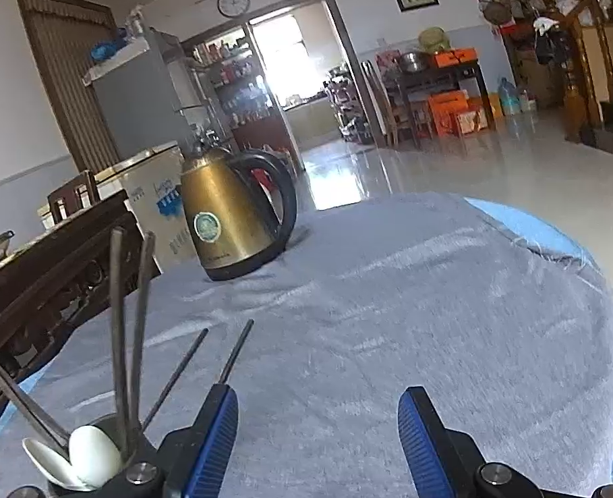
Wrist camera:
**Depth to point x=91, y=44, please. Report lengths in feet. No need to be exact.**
It's 9 ft away.

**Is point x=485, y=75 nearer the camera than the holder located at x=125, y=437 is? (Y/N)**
N

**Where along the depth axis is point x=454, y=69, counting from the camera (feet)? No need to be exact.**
Around 12 ft.

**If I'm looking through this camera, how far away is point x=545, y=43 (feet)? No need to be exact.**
Depth: 7 ft.

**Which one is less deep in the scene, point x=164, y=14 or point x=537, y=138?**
The nearer one is point x=537, y=138.

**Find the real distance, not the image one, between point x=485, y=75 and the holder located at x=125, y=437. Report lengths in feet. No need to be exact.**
Just about 16 ft.

